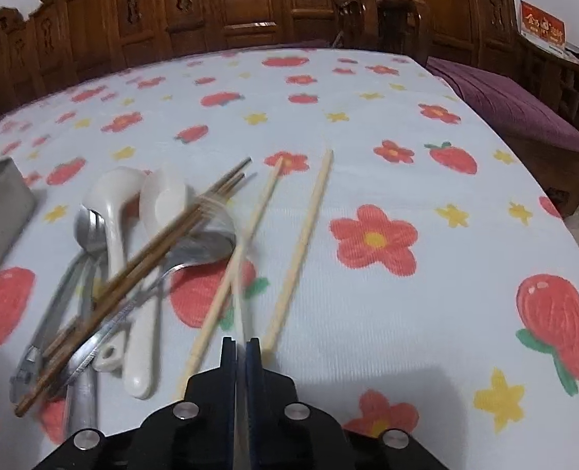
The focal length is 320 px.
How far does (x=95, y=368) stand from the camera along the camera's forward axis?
0.121 metres

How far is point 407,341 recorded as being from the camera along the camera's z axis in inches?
5.49

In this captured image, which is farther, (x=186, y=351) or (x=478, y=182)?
(x=478, y=182)

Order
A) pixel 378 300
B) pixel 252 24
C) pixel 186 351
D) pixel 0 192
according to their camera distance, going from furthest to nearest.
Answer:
pixel 252 24 → pixel 0 192 → pixel 378 300 → pixel 186 351

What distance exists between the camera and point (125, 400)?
0.117 meters

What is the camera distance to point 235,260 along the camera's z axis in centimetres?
17.2

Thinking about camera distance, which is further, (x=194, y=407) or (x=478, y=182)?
(x=478, y=182)

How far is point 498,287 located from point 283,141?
0.204m

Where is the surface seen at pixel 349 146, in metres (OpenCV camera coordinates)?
(0.053, -0.076, 0.264)

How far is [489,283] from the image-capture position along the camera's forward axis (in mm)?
162

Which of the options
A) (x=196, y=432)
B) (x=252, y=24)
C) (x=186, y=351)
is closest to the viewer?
(x=196, y=432)

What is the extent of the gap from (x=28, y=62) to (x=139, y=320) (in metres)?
1.751

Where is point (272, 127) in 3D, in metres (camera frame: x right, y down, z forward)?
(-0.014, -0.103, 0.292)

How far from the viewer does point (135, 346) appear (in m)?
0.129

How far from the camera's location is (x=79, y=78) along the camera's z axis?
1092mm

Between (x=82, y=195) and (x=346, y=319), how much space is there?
9.38 inches

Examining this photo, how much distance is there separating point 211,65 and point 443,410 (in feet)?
1.891

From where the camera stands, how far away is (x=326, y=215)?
0.662ft

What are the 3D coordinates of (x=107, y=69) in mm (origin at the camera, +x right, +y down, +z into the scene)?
(-749, -756, 1083)

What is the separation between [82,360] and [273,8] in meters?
1.271

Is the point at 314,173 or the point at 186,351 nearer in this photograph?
the point at 186,351

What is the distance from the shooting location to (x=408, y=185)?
0.226 m

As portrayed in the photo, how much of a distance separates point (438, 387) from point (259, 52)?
61.5 centimetres
